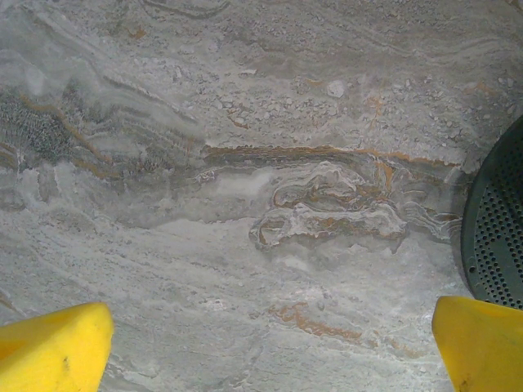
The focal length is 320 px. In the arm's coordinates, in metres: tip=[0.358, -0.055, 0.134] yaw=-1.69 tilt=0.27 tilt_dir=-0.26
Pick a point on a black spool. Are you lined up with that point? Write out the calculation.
Black spool: at (498, 220)
Spot straight below the gripper: (263, 216)
Gap right in the image ≈ 0.161 m
Gap up in the image ≈ -0.005 m
Image right, in the arm's axes = (cos(yaw), sin(yaw)) = (cos(-1.69), sin(-1.69)) = (-0.119, -0.993)
Image up, in the arm's axes = (-sin(yaw), cos(yaw)) = (0.993, -0.119)
Move = gap right × image right + gap up × image up = 0.161 × (-0.119, -0.993) + (-0.005) × (0.993, -0.119) = (-0.024, -0.159) m
New position = tip + move = (0.358, -0.055) + (-0.024, -0.159) = (0.334, -0.214) m
Length of the move = √((-0.024)² + (-0.159)²) = 0.161 m
Lined up (within 0.02 m)? 0.161 ≥ 0.02, so no
